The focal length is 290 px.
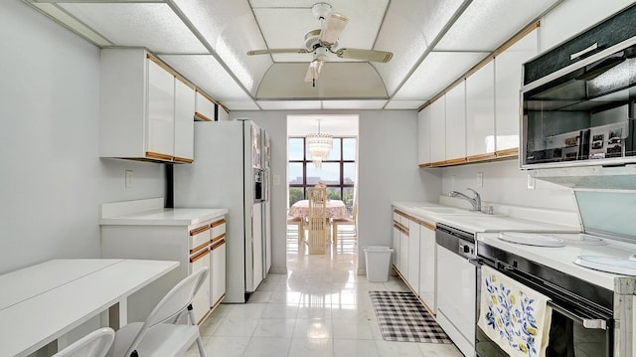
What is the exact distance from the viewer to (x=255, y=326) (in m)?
2.44

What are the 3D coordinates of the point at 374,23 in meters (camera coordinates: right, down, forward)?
(0.49, -1.36, 2.55)

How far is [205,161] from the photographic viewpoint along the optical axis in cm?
288

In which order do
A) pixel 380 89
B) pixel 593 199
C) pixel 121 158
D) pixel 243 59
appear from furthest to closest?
pixel 380 89
pixel 243 59
pixel 121 158
pixel 593 199

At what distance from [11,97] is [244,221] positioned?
6.02ft

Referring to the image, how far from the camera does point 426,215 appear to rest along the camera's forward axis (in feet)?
8.12

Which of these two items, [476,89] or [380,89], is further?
[380,89]

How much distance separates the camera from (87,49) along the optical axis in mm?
1940

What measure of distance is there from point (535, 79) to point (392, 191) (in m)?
2.44

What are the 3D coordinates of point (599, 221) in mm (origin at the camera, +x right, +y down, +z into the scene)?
(1415, 215, 1464)

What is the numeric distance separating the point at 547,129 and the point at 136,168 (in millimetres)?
2830

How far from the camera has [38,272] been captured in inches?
55.2

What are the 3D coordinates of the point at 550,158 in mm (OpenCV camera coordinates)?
(1113, -95, 1397)

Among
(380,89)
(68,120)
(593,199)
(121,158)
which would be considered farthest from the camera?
(380,89)

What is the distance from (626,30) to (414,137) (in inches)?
111

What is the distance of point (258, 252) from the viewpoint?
318 cm

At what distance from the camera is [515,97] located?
186 cm

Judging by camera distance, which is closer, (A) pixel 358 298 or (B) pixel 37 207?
(B) pixel 37 207

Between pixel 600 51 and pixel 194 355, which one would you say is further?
pixel 194 355

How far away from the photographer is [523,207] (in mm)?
2152

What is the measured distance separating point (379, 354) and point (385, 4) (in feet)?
8.56

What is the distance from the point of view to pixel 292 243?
18.8 ft

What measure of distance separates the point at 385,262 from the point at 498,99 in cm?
218
